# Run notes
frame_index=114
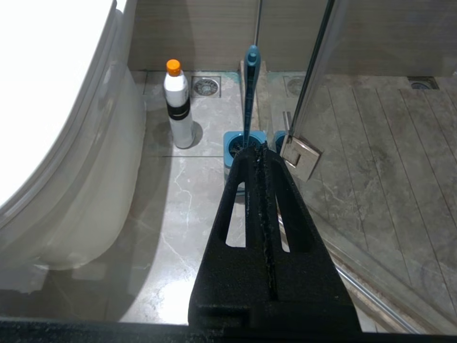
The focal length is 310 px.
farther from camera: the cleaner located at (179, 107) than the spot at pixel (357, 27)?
yes

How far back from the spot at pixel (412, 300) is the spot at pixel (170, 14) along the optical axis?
217 mm

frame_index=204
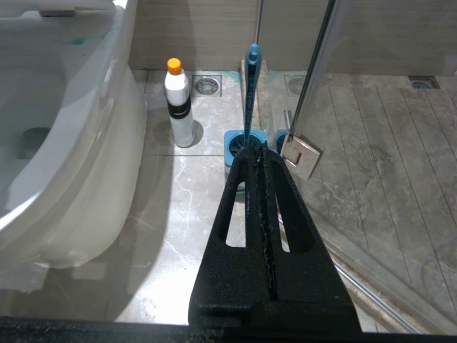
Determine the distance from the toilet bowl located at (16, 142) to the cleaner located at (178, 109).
336 mm

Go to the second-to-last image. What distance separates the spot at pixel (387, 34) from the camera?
301 mm

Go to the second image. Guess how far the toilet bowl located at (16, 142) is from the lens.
597 mm

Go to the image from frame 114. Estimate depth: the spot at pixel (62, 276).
679 mm

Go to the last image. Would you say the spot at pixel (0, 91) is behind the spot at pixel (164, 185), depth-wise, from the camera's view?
no

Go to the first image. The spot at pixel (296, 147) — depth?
487 mm

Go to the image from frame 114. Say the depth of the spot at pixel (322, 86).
385 mm

